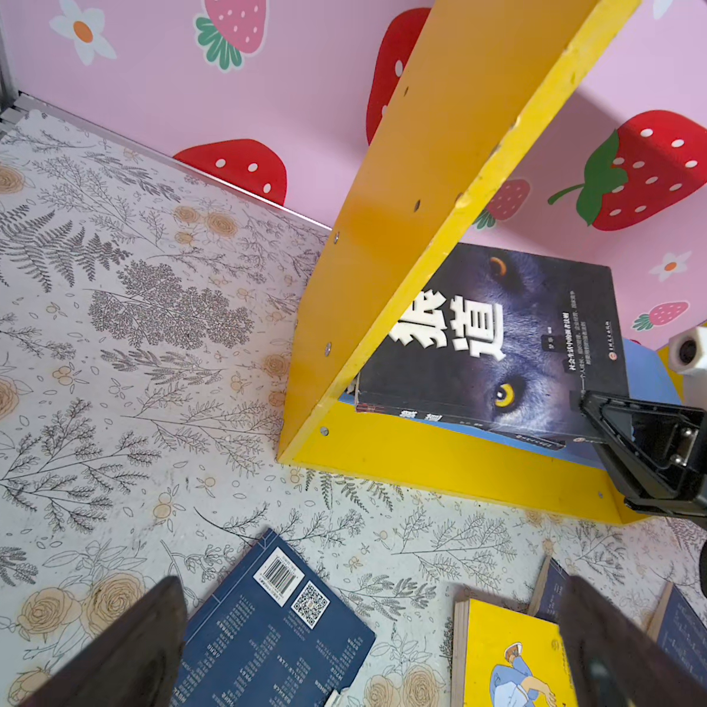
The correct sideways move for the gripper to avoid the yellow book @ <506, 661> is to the left.
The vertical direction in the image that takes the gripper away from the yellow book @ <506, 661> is up.
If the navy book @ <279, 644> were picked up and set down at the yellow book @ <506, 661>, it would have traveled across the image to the right.
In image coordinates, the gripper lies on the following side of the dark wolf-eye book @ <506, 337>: left.
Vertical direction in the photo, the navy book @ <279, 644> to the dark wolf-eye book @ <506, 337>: up.
